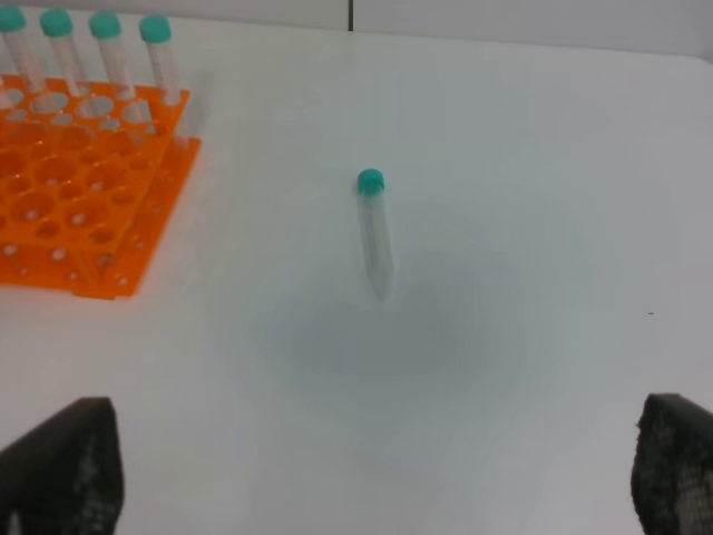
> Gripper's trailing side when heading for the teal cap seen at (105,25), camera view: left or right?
right
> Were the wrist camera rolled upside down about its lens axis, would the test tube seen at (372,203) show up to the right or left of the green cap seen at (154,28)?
left
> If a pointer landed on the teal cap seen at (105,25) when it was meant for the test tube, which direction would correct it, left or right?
right
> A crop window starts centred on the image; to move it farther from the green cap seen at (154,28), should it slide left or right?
right
